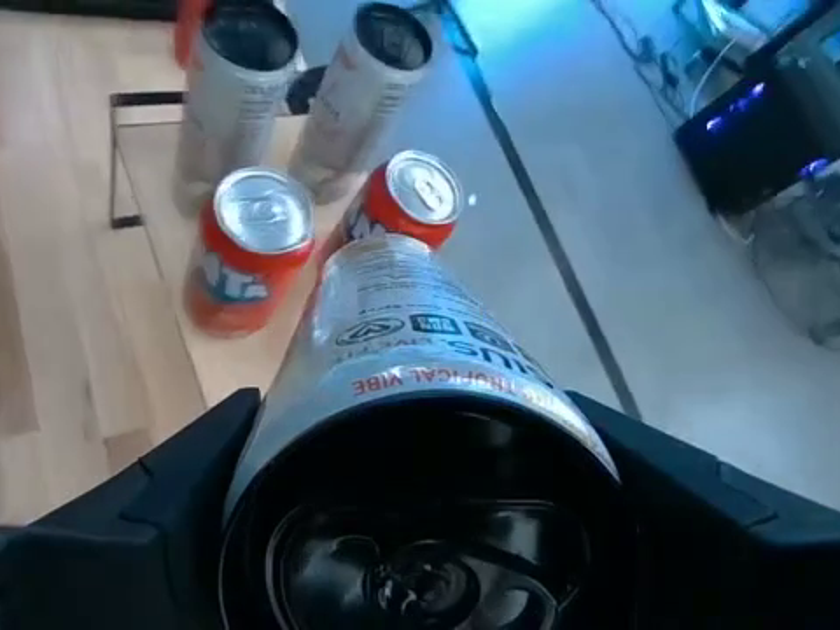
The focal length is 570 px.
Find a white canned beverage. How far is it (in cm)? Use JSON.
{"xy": [245, 42], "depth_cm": 30.6}
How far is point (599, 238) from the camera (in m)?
2.170
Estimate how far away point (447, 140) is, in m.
2.039
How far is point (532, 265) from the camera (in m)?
1.974
